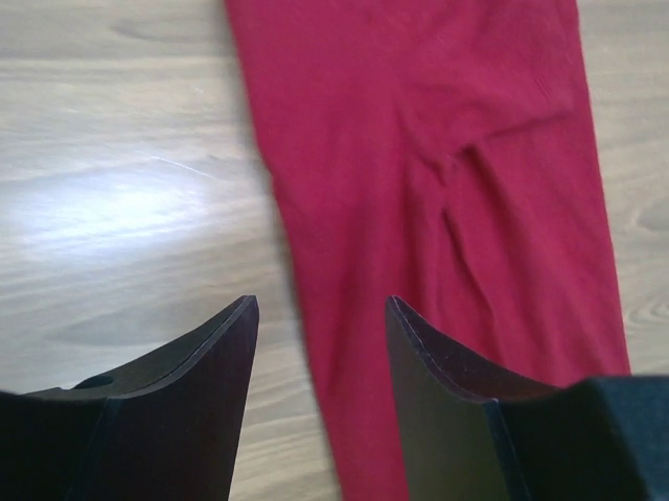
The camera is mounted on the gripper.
The Euclidean distance from the gripper fingertips to the red cloth seen at 425,138 is 14 cm.
